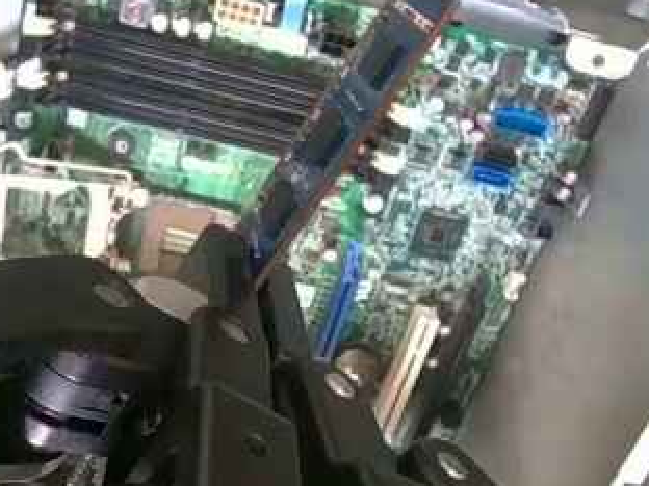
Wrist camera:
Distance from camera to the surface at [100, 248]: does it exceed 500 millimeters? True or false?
false
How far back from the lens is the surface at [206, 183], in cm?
It's 36.4 centimeters away.
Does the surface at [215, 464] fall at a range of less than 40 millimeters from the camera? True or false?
false
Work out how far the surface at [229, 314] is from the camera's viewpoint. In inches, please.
The camera is 5.1 inches from the surface at [229, 314].
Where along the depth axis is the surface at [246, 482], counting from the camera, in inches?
3.3 inches or so.
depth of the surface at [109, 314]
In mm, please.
Approximately 111 millimeters.
